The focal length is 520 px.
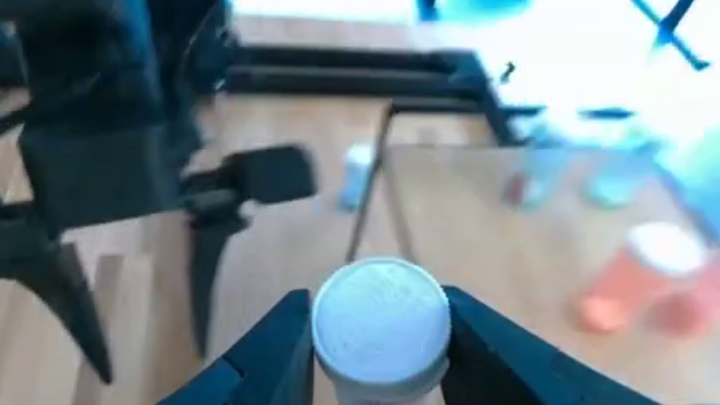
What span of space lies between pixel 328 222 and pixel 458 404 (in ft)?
1.312

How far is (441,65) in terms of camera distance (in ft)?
2.223

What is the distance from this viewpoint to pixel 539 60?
2.535 m

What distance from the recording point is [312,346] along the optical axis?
0.090 meters

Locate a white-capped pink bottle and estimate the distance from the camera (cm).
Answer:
[381, 352], 8.9 cm

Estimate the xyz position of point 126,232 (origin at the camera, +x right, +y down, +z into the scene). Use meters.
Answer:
(-0.201, 0.026, 0.435)

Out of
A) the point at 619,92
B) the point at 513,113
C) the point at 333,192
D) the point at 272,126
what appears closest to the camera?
the point at 333,192

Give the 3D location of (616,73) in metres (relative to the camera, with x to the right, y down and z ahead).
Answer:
(1.230, -0.621, 2.605)

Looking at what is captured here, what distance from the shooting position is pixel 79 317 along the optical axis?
22.9 cm

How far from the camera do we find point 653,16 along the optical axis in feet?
10.158

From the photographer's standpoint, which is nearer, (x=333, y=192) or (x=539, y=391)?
(x=539, y=391)

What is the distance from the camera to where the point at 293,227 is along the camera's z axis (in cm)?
47.3

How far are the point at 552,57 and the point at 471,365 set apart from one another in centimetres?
275.5

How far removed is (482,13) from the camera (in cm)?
277.2

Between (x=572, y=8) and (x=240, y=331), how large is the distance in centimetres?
313.5

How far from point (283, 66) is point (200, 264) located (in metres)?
0.404

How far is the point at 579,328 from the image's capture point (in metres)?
0.272
